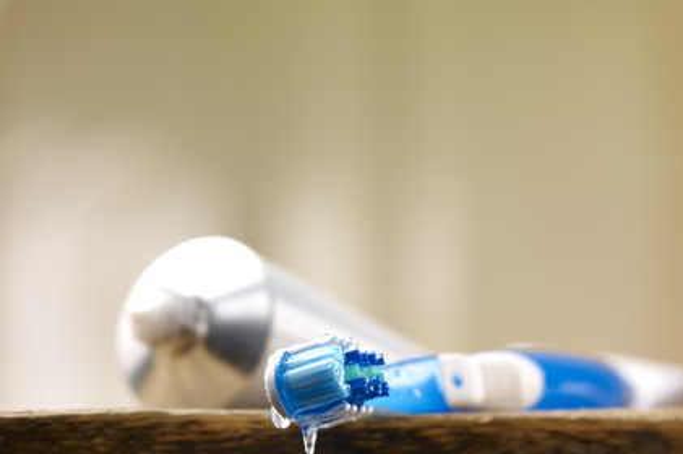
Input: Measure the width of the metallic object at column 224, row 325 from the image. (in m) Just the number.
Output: 0.040
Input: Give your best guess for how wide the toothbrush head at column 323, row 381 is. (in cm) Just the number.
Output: 1.5
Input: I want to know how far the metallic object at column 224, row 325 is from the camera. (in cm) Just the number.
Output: 28.0
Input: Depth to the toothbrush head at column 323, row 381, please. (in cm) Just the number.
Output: 20.5
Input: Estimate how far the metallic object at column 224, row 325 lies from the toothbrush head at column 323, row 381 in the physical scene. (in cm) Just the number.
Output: 8.0
